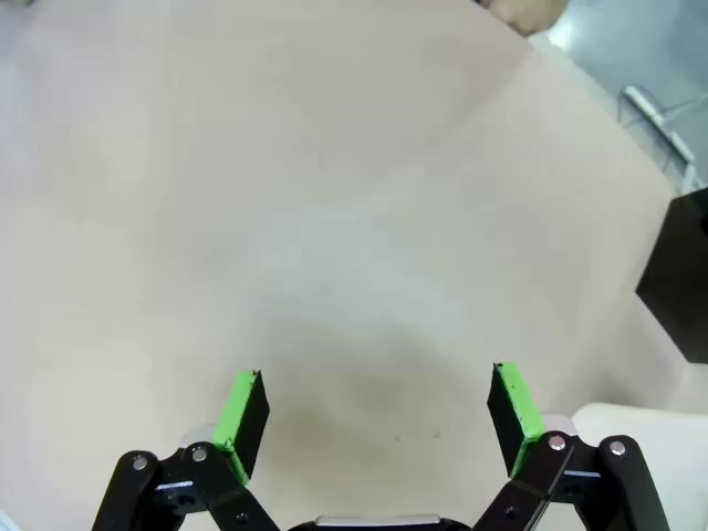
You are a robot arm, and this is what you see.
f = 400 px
Question: What's the as-the-crow-flies distance from the point at (154, 137) to the black box at (679, 271) in mm? Answer in JSON.
Answer: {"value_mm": 401}

Question: the depth at the black box at (679, 271) in mm? Answer in JSON.
Answer: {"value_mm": 239}

Question: Checking: how far is the point at (420, 490) from my camera right now in mm? Answer in JSON.
Answer: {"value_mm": 246}

